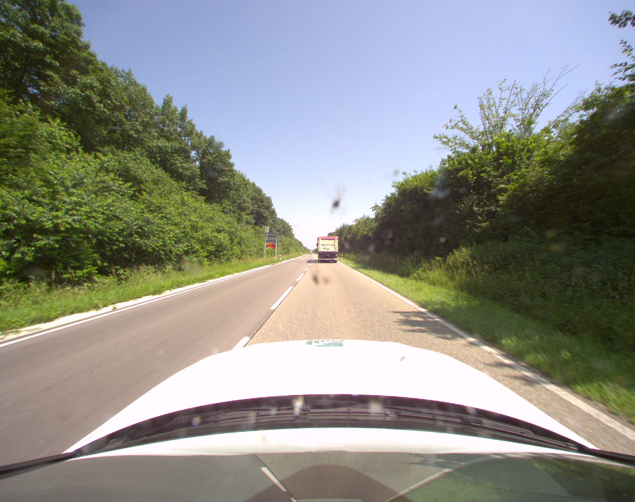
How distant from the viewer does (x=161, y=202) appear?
16118 mm

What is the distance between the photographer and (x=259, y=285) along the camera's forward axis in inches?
413

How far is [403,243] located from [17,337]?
22279mm

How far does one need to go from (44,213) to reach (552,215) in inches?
696

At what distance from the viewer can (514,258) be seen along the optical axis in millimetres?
7916

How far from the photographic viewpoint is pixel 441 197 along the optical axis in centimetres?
1654

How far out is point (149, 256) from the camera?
14261mm

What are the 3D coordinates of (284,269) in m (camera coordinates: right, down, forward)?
(-3.17, 1.64, 19.85)

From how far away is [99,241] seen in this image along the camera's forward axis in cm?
1130

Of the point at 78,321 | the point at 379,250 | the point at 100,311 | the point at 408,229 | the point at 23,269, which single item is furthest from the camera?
the point at 379,250

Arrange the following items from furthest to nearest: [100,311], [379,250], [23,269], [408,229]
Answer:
[379,250] → [408,229] → [23,269] → [100,311]

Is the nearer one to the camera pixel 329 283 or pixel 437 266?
pixel 329 283

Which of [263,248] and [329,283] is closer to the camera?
[329,283]

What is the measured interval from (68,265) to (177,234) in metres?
7.54

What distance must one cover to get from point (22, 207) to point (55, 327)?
575cm

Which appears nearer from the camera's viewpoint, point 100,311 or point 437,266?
point 100,311

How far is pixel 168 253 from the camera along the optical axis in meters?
14.9

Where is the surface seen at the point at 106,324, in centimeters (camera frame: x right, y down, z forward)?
(-452, 156, 499)

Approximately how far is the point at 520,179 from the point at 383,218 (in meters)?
16.6

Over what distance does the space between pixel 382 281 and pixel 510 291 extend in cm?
528

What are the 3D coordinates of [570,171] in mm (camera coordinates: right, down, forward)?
(7489, -2310, 7151)

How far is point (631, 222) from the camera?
633 cm

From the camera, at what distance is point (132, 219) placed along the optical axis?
42.5 ft
